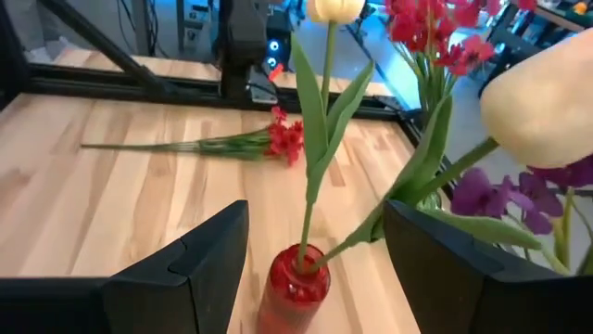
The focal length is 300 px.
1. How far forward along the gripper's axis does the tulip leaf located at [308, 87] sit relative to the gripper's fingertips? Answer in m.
Approximately 0.081 m
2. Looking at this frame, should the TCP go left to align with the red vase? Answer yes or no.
Yes
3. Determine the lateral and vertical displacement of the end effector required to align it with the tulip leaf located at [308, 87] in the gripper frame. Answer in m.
0.003 m to the left, then 0.036 m up
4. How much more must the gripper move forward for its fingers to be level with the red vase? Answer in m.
Approximately 0.086 m
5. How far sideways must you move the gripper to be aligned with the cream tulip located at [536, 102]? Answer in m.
0.055 m to the right
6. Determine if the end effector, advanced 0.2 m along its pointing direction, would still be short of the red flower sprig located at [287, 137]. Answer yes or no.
Yes
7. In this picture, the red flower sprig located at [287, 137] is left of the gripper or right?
Left
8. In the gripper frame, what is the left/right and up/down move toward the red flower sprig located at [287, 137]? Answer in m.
0.024 m to the left, then 0.079 m down
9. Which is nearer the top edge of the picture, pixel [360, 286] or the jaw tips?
The jaw tips
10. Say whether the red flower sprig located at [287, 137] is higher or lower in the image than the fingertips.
Higher
